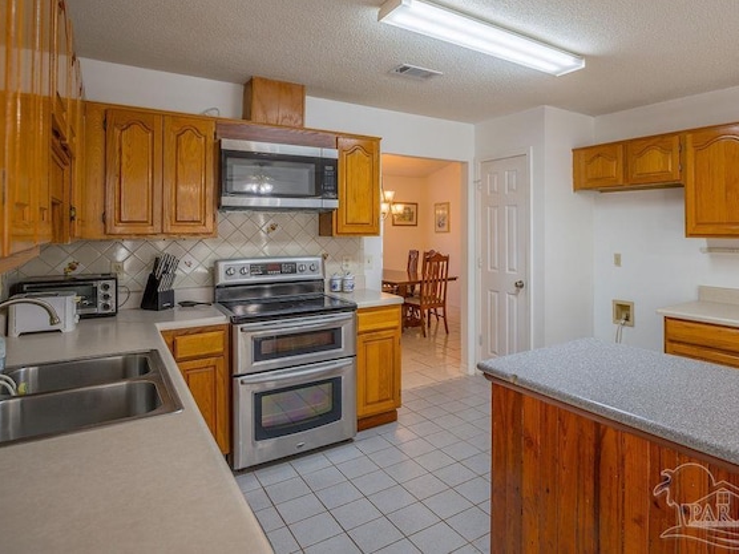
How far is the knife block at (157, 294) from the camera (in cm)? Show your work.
Edges: (152, 273), (152, 310)
True span ~ 23.1 cm
Apparent span = 310 - 273 = 37 px
Focal length ~ 460 px
Distance from the camera = focal length * true span / apparent span = 460 * 23.1 / 37 = 287.2 cm
